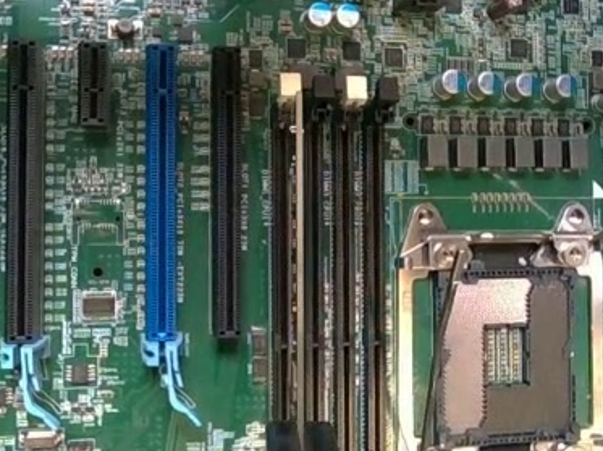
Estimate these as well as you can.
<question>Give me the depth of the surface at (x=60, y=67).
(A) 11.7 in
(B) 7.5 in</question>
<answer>(B) 7.5 in</answer>
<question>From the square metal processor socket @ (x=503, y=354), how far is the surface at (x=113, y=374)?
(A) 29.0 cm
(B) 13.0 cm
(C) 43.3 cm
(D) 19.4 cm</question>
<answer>(B) 13.0 cm</answer>
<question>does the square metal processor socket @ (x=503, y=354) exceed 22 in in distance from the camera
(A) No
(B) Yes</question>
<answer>(A) No</answer>
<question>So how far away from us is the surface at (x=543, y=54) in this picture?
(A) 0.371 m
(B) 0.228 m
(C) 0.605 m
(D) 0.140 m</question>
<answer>(B) 0.228 m</answer>
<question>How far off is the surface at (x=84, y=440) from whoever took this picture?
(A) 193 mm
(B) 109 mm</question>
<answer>(A) 193 mm</answer>
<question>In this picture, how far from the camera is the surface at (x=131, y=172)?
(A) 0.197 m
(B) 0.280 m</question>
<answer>(A) 0.197 m</answer>
